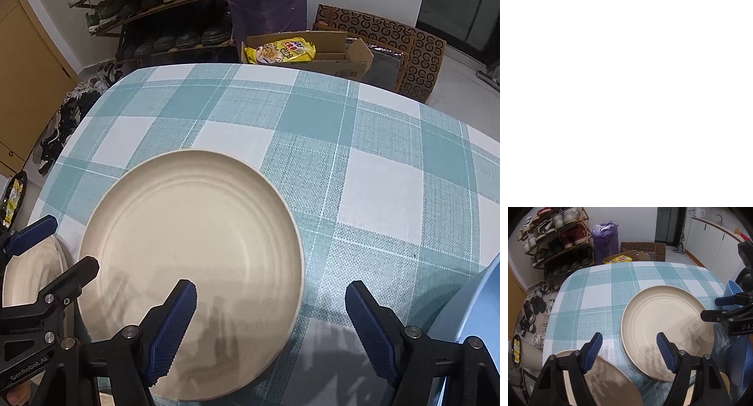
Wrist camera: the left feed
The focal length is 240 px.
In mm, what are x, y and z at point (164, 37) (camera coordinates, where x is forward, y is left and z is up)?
(743, 355, 668)

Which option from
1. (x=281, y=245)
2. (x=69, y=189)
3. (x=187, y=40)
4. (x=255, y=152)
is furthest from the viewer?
(x=187, y=40)

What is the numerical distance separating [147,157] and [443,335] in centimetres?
28.7

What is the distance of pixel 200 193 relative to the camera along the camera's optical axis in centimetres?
20.5

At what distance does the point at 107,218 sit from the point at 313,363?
215 mm

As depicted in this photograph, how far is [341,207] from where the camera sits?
0.181 metres

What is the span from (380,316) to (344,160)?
0.505 feet

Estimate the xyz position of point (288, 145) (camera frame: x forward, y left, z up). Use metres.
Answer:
(0.214, -0.034, 0.054)

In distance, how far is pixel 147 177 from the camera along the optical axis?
0.674ft

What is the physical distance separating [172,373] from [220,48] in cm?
93.3

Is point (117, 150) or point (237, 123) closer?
point (237, 123)

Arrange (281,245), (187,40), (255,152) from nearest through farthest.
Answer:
(281,245) < (255,152) < (187,40)

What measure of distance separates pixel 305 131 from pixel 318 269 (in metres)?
0.128

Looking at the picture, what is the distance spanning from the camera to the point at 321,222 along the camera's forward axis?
179mm

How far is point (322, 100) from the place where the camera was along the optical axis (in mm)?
231

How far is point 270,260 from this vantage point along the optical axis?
16.4cm

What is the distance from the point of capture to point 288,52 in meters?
0.520

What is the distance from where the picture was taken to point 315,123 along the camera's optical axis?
0.220 m

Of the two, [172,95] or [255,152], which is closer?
[255,152]

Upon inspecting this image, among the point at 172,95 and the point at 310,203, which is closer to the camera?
the point at 310,203

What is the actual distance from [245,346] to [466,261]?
0.201 m

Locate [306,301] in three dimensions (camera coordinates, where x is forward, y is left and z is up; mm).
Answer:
(157, -40, -71)

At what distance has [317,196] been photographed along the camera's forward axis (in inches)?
7.42
